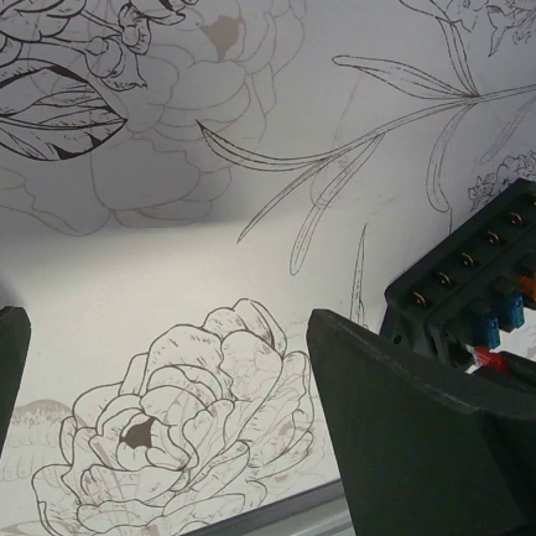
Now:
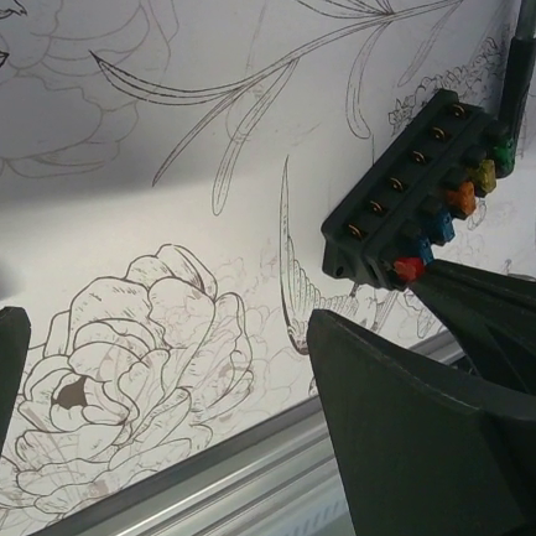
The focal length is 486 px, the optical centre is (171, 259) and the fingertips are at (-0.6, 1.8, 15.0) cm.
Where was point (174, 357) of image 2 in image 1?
[238, 409]
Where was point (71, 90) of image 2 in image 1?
[175, 153]
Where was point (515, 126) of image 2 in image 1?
out of view
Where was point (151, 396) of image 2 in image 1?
[212, 446]
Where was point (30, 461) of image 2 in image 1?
[92, 495]
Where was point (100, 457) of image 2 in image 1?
[157, 501]
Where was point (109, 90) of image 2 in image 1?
[209, 155]
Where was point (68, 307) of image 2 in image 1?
[147, 350]
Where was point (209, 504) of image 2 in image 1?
out of view
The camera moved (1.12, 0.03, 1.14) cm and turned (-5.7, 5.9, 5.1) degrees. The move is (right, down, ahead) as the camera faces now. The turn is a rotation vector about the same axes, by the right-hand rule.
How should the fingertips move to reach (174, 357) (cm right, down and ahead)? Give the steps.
Same point in image 1: (238, 409)
Lens distortion: small
With the camera's turn undone = (238, 409) rotated by (5.7, -5.9, -5.1) degrees = (197, 352)
Parallax in x = 197 - 174 = 23 px
Pixels from centre = 197 - 171 = 26 px
Depth = (focal length * move right - pixels from centre * move ahead) / parallax = (486 * 1.12 - 26 * 1.14) / 23 = (544.32 - 29.64) / 23 = 514.68 / 23 = 22.4 cm
Right of the camera = (x - centre x) * depth / focal length = (174 - 171) * 22.4 / 486 = 0.1 cm
Down from the camera = (y - centre y) * depth / focal length = (357 - 259) * 22.4 / 486 = 4.5 cm
From the fingertips = (right, down, depth) - fingertips = (0.1, 4.5, 22.4) - (-0.6, 1.8, 15.0) = (0.7, 2.7, 7.4) cm
Would closing now pinch that exact spot? no
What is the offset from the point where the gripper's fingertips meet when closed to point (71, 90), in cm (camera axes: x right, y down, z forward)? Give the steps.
Same point in image 1: (175, 153)
Lens distortion: small
With the camera's turn undone = (175, 153) rotated by (5.7, -5.9, -5.1) degrees = (112, 103)
Parallax in x = 112 - 71 = 41 px
Pixels from centre = 112 - 171 = -59 px
Depth = (focal length * move right - pixels from centre * move ahead) / parallax = (486 * 1.12 - (-59) * 1.14) / 41 = (544.32 - (-67.26)) / 41 = 611.58 / 41 = 14.9 cm
Right of the camera = (x - centre x) * depth / focal length = (71 - 171) * 14.9 / 486 = -3.1 cm
Down from the camera = (y - centre y) * depth / focal length = (90 - 259) * 14.9 / 486 = -5.2 cm
From the fingertips = (right, down, depth) - fingertips = (-3.1, -5.2, 14.9) - (-0.6, 1.8, 15.0) = (-2.5, -7.0, -0.1) cm
Would closing now pinch that exact spot? no
